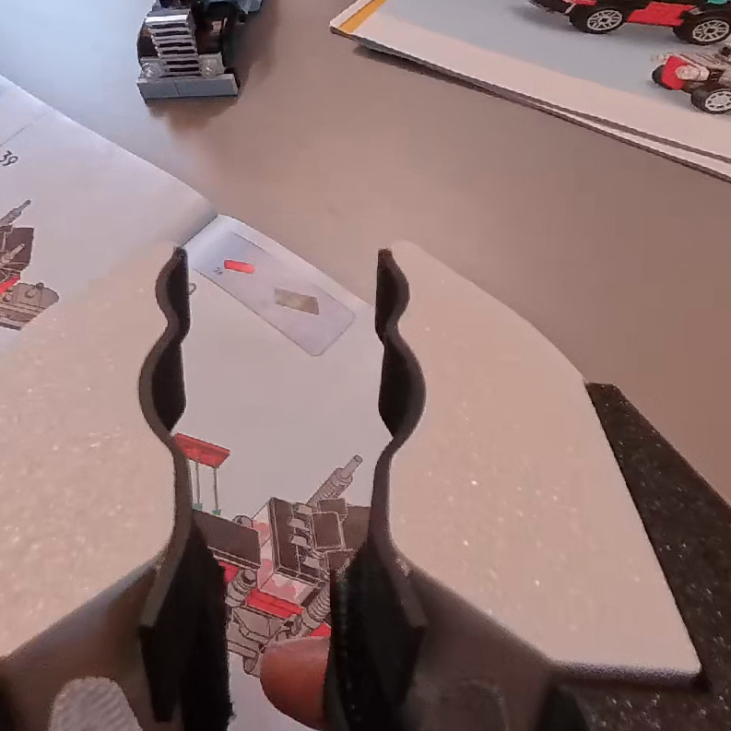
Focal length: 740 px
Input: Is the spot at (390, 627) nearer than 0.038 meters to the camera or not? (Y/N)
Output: N
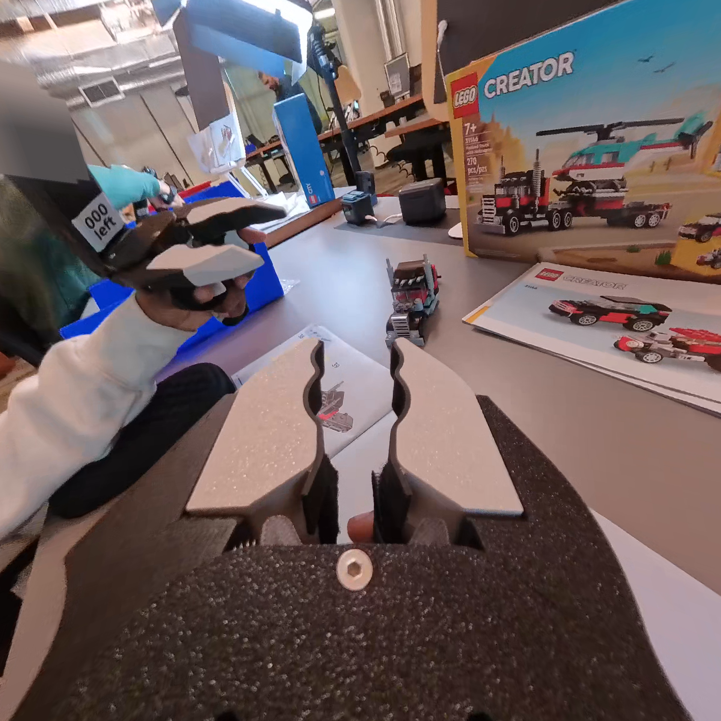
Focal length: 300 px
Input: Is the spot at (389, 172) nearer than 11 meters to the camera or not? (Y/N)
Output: Y
